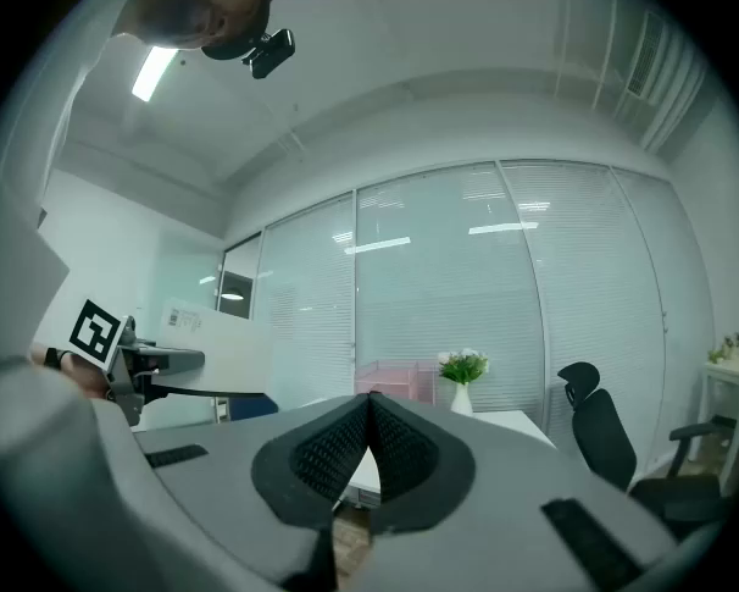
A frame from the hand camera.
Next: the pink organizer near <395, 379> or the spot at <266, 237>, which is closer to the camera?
The pink organizer near <395, 379>
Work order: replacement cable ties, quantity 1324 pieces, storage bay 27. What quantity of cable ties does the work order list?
The work order lists 1324 pieces.
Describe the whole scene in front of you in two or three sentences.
You are looking into a bright, mostly white office through a wide-angle lens, with dark textured gripper jaws in the foreground. Frosted glass panels line the far wall, and flowers in a white vase stand near a pink organizer. A person is partly visible along the left, close to another device carrying a black and white square marker.
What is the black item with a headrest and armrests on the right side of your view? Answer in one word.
Chair
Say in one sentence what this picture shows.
A fisheye view past a gripper's dark jaws shows an office with glass partition walls, a white table, a black chair and part of a person at the left.
